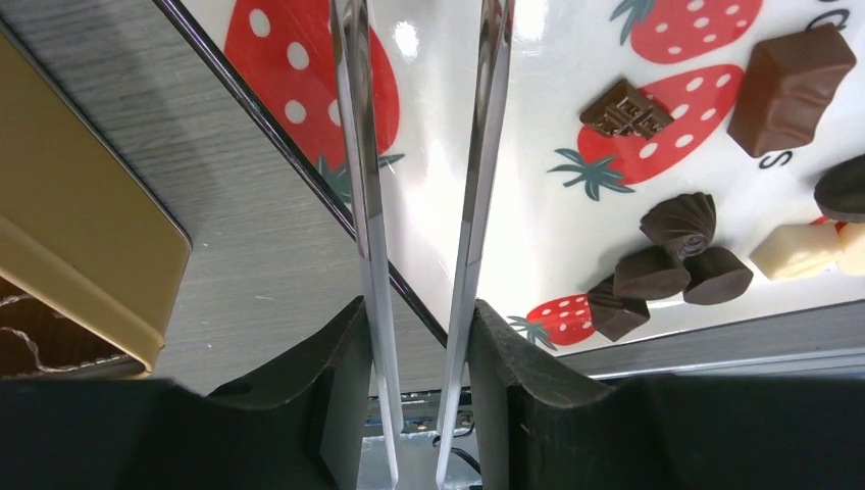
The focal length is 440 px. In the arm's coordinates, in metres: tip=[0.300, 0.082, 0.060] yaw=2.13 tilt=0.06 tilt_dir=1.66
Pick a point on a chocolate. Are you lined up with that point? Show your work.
Chocolate: pixel (800, 63)
Spot straight below the gripper: (413, 203)
Gap right in the image ~ 0.110 m
Gap up in the image ~ 0.063 m
Image right, in the arm's axes = (cos(yaw), sin(yaw)) = (cos(2.13), sin(2.13)) = (-0.531, 0.848)
Image up, in the arm's axes = (-sin(yaw), cos(yaw)) = (-0.848, -0.531)
Move = gap right * image right + gap up * image up = 0.110 * (-0.531, 0.848) + 0.063 * (-0.848, -0.531) = (-0.112, 0.060) m
New position = tip + move = (0.300, 0.082) + (-0.112, 0.060) = (0.188, 0.142) m
Distance to move = sqrt((-0.112)**2 + 0.060**2) = 0.127 m
Lined up (within 0.02 m)? 0.127 >= 0.02, so no
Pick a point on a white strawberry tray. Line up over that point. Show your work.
White strawberry tray: pixel (580, 183)
Spot straight below the gripper: (413, 203)
Gap right in the image ~ 0.067 m
Gap up in the image ~ 0.007 m
Image right, in the arm's axes = (cos(yaw), sin(yaw)) = (cos(2.13), sin(2.13)) = (-0.531, 0.848)
Image up, in the arm's axes = (-sin(yaw), cos(yaw)) = (-0.848, -0.531)
Move = gap right * image right + gap up * image up = 0.067 * (-0.531, 0.848) + 0.007 * (-0.848, -0.531) = (-0.042, 0.053) m
New position = tip + move = (0.300, 0.082) + (-0.042, 0.053) = (0.258, 0.135) m
Distance to move = sqrt((-0.042)**2 + 0.053**2) = 0.068 m
Lined up already (within 0.02 m)? 0.068 >= 0.02, so no
